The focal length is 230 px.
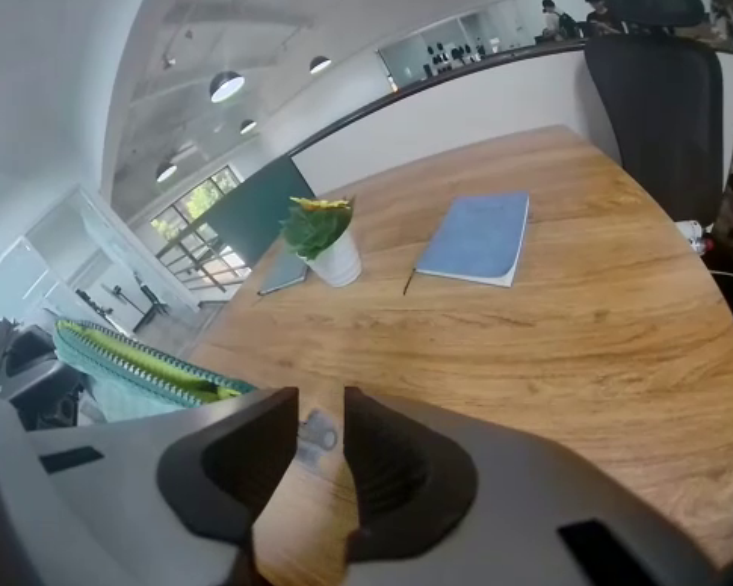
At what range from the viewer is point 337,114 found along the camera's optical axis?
14.342ft

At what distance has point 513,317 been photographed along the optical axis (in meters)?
0.26

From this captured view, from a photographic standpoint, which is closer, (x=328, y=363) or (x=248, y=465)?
(x=248, y=465)

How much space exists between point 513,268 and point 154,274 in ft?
11.66

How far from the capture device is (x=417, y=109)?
1.930 feet

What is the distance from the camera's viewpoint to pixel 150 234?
3122 mm

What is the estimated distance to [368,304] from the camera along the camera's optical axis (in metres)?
0.38

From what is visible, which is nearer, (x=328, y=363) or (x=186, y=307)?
(x=328, y=363)

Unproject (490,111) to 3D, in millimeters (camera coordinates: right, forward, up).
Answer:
(390, 537, 520)

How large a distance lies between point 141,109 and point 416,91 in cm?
436.8

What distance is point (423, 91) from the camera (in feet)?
1.77

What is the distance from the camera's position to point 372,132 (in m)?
0.67

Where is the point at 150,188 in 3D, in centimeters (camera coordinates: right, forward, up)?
(-409.6, 292.0, 202.6)

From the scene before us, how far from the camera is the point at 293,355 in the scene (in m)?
0.36

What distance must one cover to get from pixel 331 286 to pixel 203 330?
8.726 feet

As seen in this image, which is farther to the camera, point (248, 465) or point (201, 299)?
point (201, 299)

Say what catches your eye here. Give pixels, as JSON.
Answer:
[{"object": "lime zipper", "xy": [150, 369]}, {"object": "pouch", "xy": [117, 393]}]

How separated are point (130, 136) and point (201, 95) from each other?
5.037 ft
